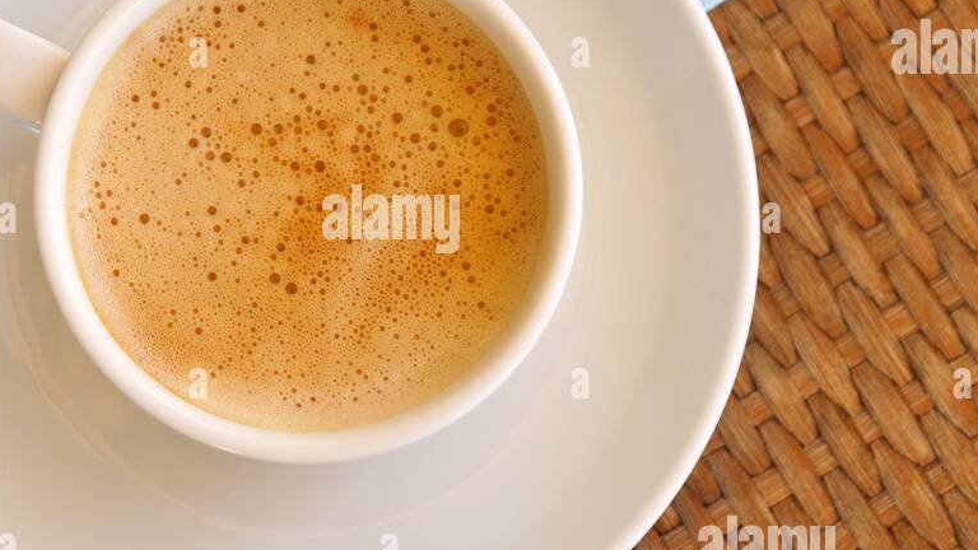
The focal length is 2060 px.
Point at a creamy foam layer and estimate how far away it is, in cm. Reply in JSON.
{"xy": [274, 175], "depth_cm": 33.8}
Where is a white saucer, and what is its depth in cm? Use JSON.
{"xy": [307, 525], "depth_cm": 34.9}
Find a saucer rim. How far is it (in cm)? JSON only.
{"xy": [715, 390], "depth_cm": 34.6}
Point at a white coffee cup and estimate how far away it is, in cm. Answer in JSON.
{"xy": [75, 71], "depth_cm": 32.3}
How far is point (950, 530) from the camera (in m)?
0.380
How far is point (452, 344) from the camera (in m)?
0.339
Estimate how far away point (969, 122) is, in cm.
38.2
